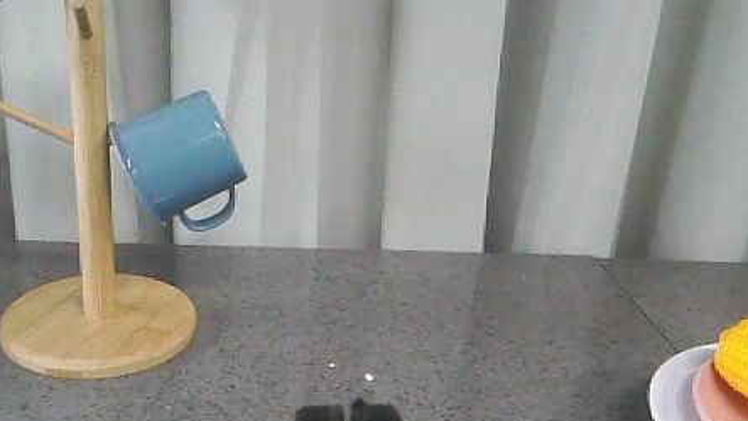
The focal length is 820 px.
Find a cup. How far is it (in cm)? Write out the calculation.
Position in the image: (174, 149)
Edge pixels: (136, 187), (231, 144)
Size in the image = √((231 - 136)² + (187 - 144)²) = 104 px
Actual size ≈ 6.5 cm
Depth = focal length × actual size / size in the image = 820 × 6.5 / 104 = 51.2 cm
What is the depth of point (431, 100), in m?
0.695
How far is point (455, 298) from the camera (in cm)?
67.7
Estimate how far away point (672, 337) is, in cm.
64.5
